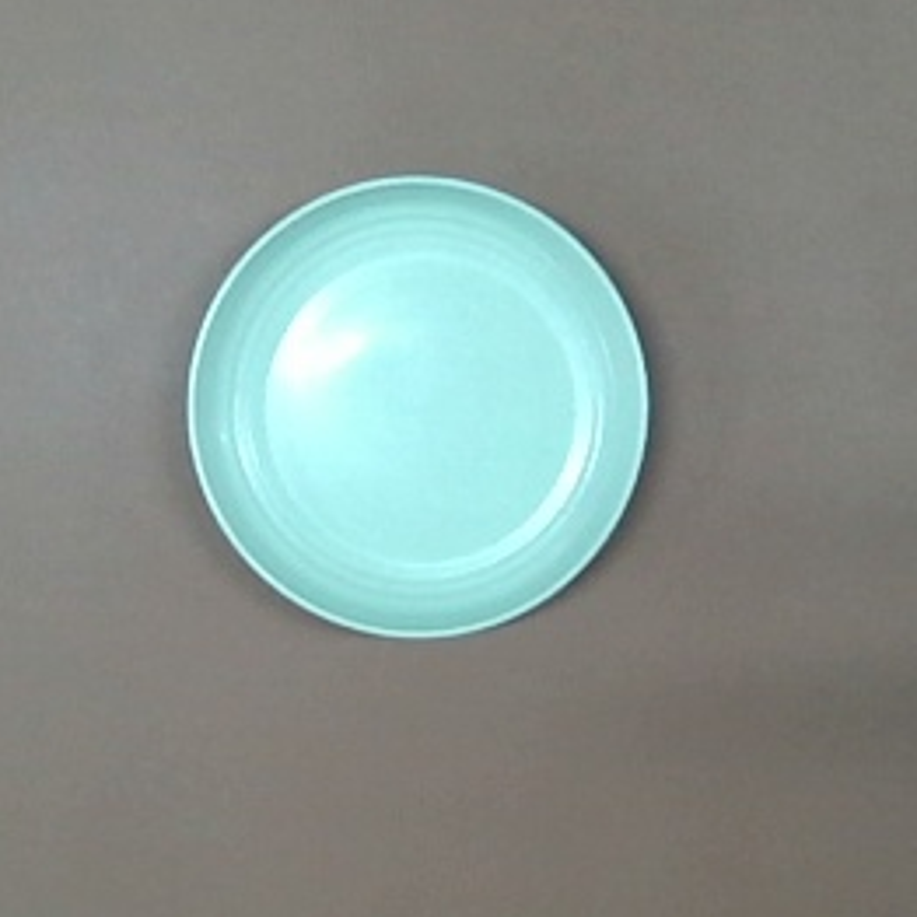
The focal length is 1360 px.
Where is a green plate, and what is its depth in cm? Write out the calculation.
Position in the image: (421, 390)
Edges: (190, 407), (645, 407)
Span in pixels = 645 - 190 = 455 px
Real span ≈ 19.9 cm
Distance from the camera = focal length × real span / span in pixels = 1360 × 19.9 / 455 = 59.5 cm
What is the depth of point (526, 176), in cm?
60.3
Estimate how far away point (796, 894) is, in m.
0.637
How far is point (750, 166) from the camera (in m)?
0.600
